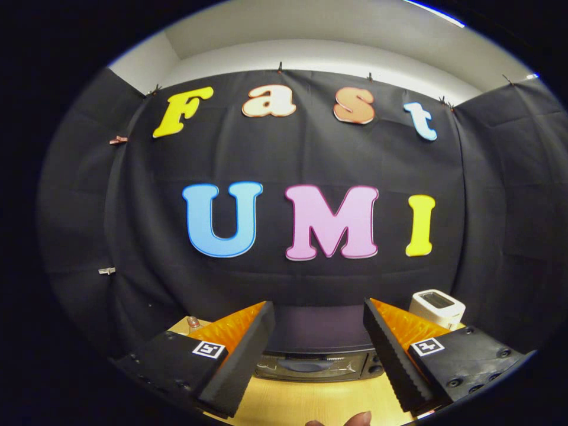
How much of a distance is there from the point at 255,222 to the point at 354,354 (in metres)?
0.596

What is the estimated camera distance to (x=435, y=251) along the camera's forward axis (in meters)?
0.701

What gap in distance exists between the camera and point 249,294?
71.7 cm

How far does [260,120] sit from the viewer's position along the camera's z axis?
0.775 meters

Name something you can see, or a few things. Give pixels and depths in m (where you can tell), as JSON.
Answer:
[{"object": "white toaster", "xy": [437, 307], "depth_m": 0.402}, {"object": "wooden table", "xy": [309, 402]}, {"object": "dark toaster oven", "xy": [315, 349], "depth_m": 0.303}]

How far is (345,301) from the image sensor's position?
69.8cm

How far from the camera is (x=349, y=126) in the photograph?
30.10 inches

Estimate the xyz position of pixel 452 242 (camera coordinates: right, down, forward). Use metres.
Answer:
(0.849, 0.170, 0.700)

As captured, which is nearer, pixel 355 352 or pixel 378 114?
pixel 355 352

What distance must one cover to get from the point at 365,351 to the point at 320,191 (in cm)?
63.3

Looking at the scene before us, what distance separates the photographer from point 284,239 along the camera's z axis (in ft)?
2.390

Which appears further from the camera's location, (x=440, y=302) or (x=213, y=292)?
(x=213, y=292)

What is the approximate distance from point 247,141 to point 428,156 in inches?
34.57

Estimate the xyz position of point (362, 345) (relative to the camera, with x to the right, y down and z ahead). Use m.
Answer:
(0.149, 0.321, 0.289)

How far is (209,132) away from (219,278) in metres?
0.724

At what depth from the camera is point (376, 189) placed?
2.407ft

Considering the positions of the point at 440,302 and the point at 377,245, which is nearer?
the point at 440,302

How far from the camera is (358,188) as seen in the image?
28.92 inches
